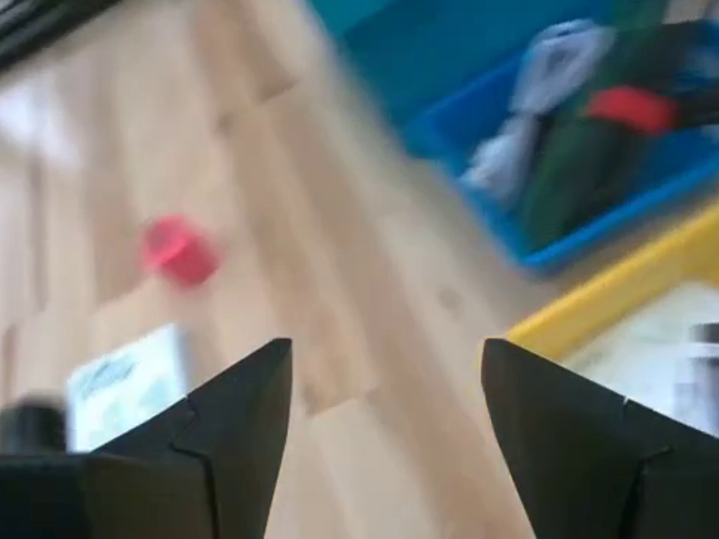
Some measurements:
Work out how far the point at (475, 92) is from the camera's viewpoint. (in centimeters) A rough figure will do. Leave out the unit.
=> 28
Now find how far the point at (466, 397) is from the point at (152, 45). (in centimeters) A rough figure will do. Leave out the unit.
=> 48
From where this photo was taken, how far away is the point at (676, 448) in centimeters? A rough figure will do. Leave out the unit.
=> 6
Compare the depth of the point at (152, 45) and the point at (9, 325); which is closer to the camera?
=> point at (9, 325)
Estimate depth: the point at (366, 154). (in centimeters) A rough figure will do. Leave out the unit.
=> 35
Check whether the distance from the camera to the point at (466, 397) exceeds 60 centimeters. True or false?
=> false
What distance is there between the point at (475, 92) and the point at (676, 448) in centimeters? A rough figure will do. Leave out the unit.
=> 25
